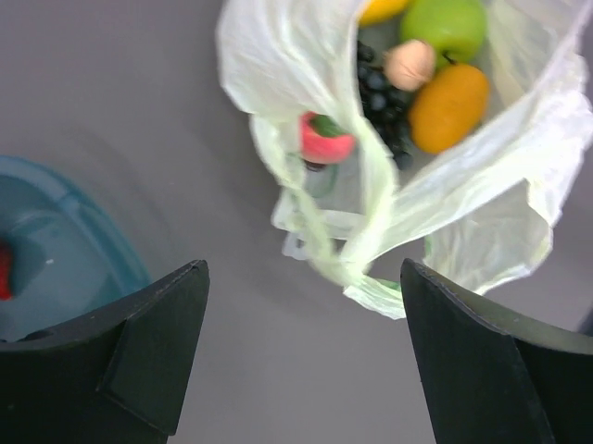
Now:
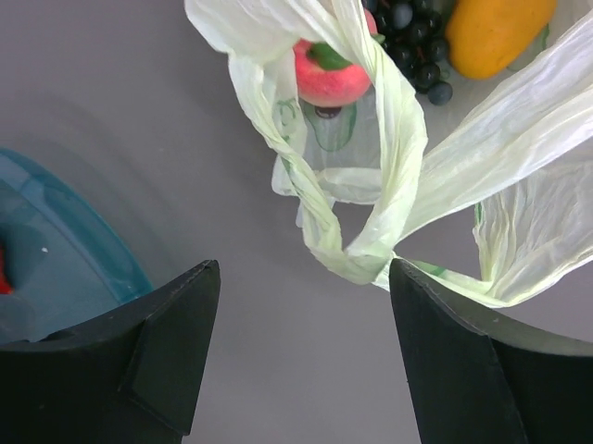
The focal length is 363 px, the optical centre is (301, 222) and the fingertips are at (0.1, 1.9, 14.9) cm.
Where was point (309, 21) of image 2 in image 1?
[318, 100]
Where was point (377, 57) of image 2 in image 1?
[366, 129]
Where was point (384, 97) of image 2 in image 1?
[369, 155]
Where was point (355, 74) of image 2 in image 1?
[343, 142]
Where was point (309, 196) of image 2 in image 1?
[311, 222]
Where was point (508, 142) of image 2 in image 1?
[448, 194]
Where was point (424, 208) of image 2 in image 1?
[392, 236]
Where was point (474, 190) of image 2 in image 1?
[425, 225]
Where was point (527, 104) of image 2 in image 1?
[460, 169]
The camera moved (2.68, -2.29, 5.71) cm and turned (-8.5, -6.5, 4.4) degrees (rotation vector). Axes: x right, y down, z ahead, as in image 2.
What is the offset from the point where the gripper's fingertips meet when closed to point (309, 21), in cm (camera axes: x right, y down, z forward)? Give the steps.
Match in image 1: (318, 100)
Lens distortion: small
Without the rotation = (318, 100) rotated by (8.5, 6.5, -4.4) degrees = (350, 32)
Disparity in x = 350 - 309 = 41 px
Pixels from centre = 350 - 301 = 49 px
Depth = (focal length × move right - pixels from centre × move ahead) / disparity = (363 × 2.68 - 49 × 5.71) / 41 = (972.84 - 279.79) / 41 = 693.05 / 41 = 16.9 cm
Right of the camera = (x - centre x) × depth / focal length = (309 - 301) × 16.9 / 363 = 0.4 cm
Down from the camera = (y - centre y) × depth / focal length = (21 - 222) × 16.9 / 363 = -9.4 cm
Offset = (right, down, depth) - fingertips = (0.4, -9.4, 16.9) - (0.1, 1.9, 14.9) = (0.3, -11.3, 2.0) cm
If I closed now, would that point be between the fingertips? no
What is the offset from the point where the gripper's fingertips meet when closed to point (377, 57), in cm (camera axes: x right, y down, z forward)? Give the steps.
Match in image 1: (366, 129)
Lens distortion: small
Without the rotation = (366, 129) rotated by (8.5, 6.5, -4.4) degrees = (404, 59)
Disparity in x = 404 - 377 = 27 px
Pixels from centre = 404 - 301 = 103 px
Depth = (focal length × move right - pixels from centre × move ahead) / disparity = (363 × 2.68 - 103 × 5.71) / 27 = (972.84 - 588.13) / 27 = 384.71 / 27 = 14.2 cm
Right of the camera = (x - centre x) × depth / focal length = (377 - 301) × 14.2 / 363 = 3.0 cm
Down from the camera = (y - centre y) × depth / focal length = (57 - 222) × 14.2 / 363 = -6.5 cm
Offset = (right, down, depth) - fingertips = (3.0, -6.5, 14.2) - (0.1, 1.9, 14.9) = (2.9, -8.4, -0.7) cm
If I closed now, would that point be between the fingertips? no
